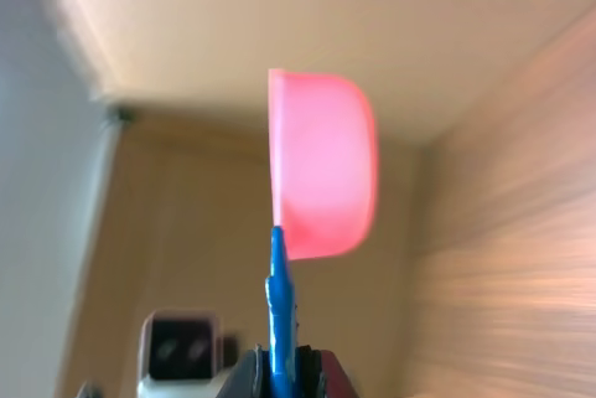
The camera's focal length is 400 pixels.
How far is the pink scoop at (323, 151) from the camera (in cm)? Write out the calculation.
Actual span ≈ 6.5 cm
Edge pixels: (321, 74), (327, 255)
Span in the image = sqrt((327 - 321)^2 + (255 - 74)^2) = 181 px
Distance from the camera = focal length * actual span / span in the image = 400 * 6.5 / 181 = 14.4 cm
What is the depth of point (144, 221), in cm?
91.3
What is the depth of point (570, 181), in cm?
49.6
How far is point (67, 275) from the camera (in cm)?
200.2
